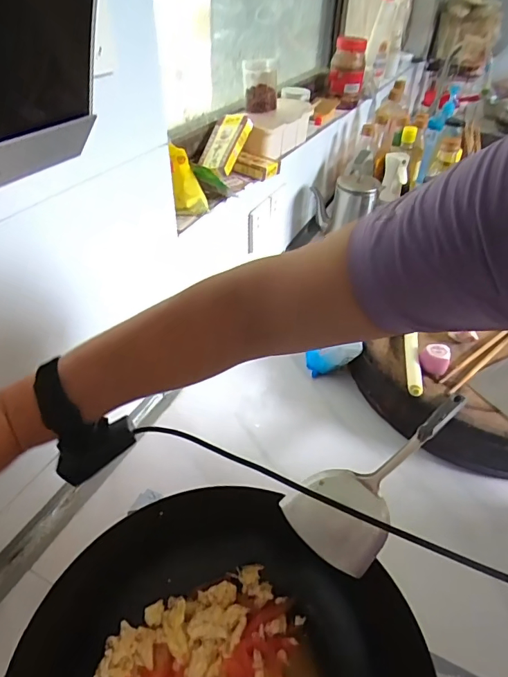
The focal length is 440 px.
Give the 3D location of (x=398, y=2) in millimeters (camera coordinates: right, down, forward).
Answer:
(460, -1071, 1410)

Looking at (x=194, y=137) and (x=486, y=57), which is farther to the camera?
(x=486, y=57)

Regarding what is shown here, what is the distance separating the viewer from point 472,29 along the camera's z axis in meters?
1.815

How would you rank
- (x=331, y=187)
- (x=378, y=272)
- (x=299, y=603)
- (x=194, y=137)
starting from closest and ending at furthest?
1. (x=378, y=272)
2. (x=299, y=603)
3. (x=194, y=137)
4. (x=331, y=187)

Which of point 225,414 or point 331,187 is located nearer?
point 225,414

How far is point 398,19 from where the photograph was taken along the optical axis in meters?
1.490

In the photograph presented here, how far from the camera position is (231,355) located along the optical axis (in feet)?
1.212

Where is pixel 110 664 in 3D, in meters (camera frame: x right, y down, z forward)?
(-0.128, 0.291, 0.395)

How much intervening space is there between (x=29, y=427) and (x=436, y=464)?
558 millimetres

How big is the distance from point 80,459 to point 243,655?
232 mm

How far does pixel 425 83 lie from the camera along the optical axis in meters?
2.096

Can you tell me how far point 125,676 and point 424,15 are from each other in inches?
85.66

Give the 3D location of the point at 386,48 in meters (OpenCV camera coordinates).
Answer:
(0.436, -0.955, 1.455)

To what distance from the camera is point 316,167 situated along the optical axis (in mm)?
1101

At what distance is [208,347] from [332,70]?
1107 millimetres

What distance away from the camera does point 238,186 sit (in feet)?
2.624

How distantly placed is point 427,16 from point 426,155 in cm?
78.3

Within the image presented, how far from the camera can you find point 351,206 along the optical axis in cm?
103.0

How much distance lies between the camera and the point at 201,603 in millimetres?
441

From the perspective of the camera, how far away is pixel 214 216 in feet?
2.623

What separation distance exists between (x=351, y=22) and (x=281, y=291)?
4.049 feet

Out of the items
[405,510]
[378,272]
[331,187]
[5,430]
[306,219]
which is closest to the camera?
[378,272]
